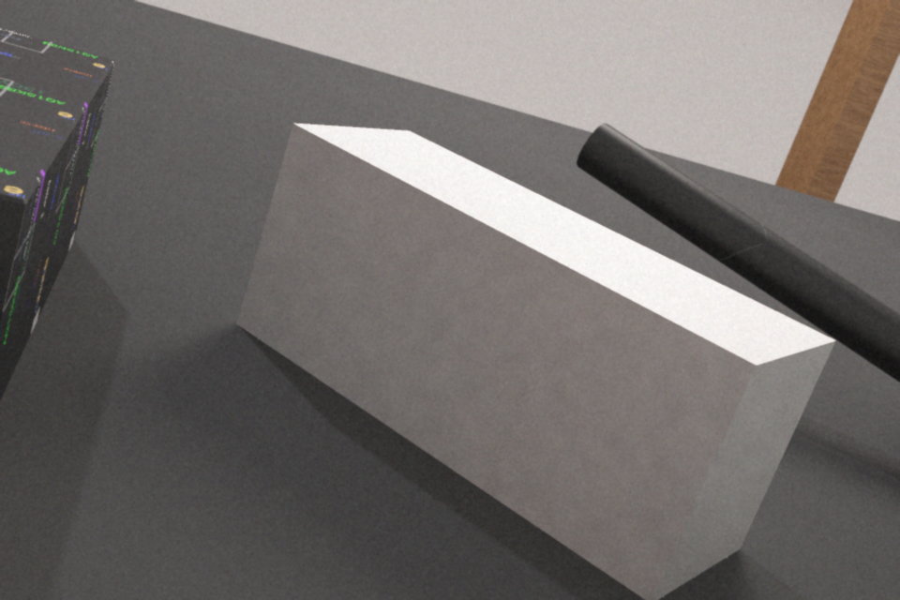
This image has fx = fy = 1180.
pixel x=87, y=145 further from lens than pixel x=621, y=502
Yes.
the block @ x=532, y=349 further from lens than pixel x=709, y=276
No.
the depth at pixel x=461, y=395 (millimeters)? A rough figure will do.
327
